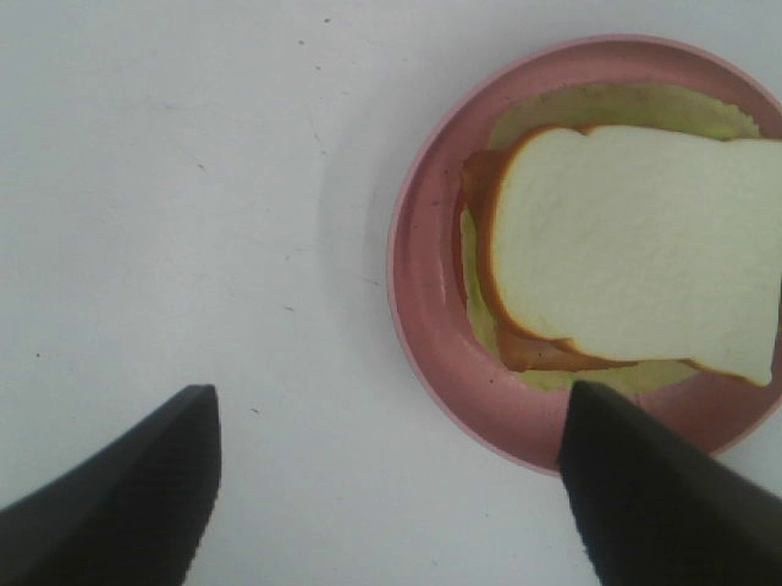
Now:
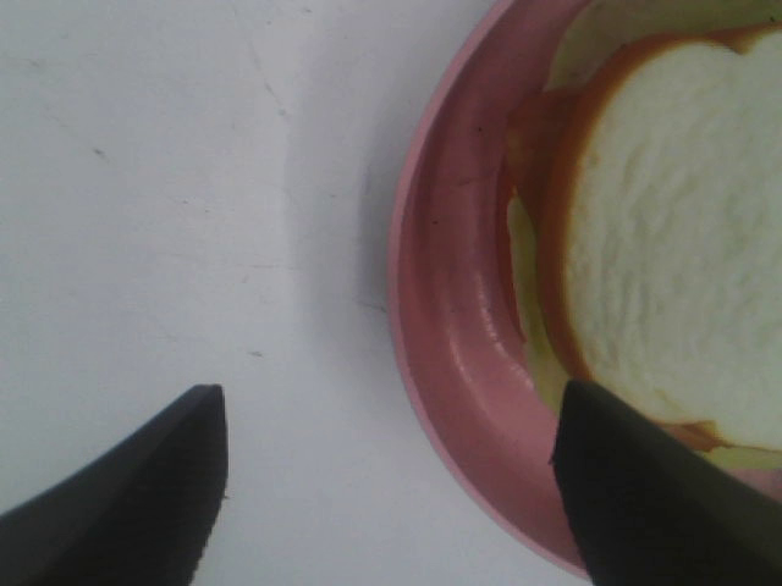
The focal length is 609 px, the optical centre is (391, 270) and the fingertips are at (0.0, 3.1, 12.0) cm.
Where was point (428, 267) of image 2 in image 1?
[409, 257]
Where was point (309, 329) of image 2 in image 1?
[327, 294]
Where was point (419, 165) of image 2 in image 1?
[410, 187]
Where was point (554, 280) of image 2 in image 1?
[485, 251]
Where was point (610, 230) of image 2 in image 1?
[516, 224]
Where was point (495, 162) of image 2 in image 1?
[454, 192]
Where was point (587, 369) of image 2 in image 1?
[502, 303]
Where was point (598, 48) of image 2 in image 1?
[515, 130]
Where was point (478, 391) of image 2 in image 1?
[437, 339]
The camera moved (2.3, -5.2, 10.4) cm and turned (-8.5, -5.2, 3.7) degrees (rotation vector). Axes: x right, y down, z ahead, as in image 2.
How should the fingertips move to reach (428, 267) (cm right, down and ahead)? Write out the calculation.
In image 1: (409, 257)
Lens distortion: small
With the camera's turn undone = (409, 257) rotated by (8.5, 5.2, -3.7) degrees = (461, 162)
Parallax in y = 162 - 267 = -105 px
Pixels from centre = 162 - 270 = -108 px
Depth = (focal length · move down - pixels from centre · move ahead) / parallax = (609 · (-5.2) - (-108) · 10.4) / (-105) = (-3166.8 - (-1123.2)) / (-105) = -2043.6 / (-105) = 19.5 cm
Right of the camera = (x - centre x) · depth / focal length = (428 - 391) · 19.5 / 609 = 1.2 cm
Down from the camera = (y - centre y) · depth / focal length = (267 - 270) · 19.5 / 609 = -0.1 cm
From the fingertips = (right, down, depth) - fingertips = (1.2, -0.1, 19.5) - (0.0, 3.1, 12.0) = (1.2, -3.2, 7.5) cm
If I closed now, would that point be between the fingertips? no
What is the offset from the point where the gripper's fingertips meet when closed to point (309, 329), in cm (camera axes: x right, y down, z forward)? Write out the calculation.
In image 1: (327, 294)
Lens distortion: small
With the camera's turn undone = (327, 294) rotated by (8.5, 5.2, -3.7) degrees = (381, 206)
Parallax in y = 206 - 329 = -123 px
Pixels from centre = 206 - 270 = -64 px
Depth = (focal length · move down - pixels from centre · move ahead) / parallax = (609 · (-5.2) - (-64) · 10.4) / (-123) = (-3166.8 - (-665.6)) / (-123) = -2501.2 / (-123) = 20.3 cm
Right of the camera = (x - centre x) · depth / focal length = (309 - 391) · 20.3 / 609 = -2.7 cm
Down from the camera = (y - centre y) · depth / focal length = (329 - 270) · 20.3 / 609 = 2.0 cm
From the fingertips = (right, down, depth) - fingertips = (-2.7, 2.0, 20.3) - (0.0, 3.1, 12.0) = (-2.7, -1.1, 8.3) cm
If I closed now, would that point be between the fingertips? no
